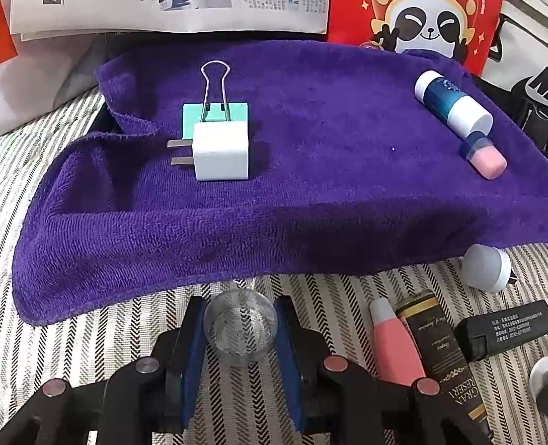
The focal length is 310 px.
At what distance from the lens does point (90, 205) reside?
0.399ft

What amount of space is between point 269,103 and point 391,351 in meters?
0.19

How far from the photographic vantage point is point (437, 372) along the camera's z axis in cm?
10.3

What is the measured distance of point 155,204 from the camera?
15.5 cm

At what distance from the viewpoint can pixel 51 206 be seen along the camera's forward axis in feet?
0.34

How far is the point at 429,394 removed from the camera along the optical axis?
0.212 ft

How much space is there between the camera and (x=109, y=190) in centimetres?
14.0

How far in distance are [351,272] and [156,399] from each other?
100 millimetres

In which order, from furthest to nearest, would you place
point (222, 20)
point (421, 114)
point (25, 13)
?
point (421, 114) > point (222, 20) > point (25, 13)

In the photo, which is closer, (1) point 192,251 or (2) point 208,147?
(1) point 192,251

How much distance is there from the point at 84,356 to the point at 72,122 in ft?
0.68

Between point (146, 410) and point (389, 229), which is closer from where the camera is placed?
point (146, 410)

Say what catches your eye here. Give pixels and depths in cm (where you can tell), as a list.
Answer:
- blue-and-white tube (452, 102): 21.7 cm
- pink-capped stick (486, 157): 18.9 cm
- small clear glass cup (240, 327)
- black lighter-like bar (507, 329)
- mint binder clip (214, 99)
- dark sachet (447, 356): 10.7 cm

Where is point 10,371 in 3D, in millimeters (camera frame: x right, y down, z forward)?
(-117, 69, 89)

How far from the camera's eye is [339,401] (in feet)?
0.22

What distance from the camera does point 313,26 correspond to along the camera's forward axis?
9.69 inches

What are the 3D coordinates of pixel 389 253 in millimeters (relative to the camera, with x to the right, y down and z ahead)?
(53, 14, 134)

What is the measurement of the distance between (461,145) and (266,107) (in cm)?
16.5
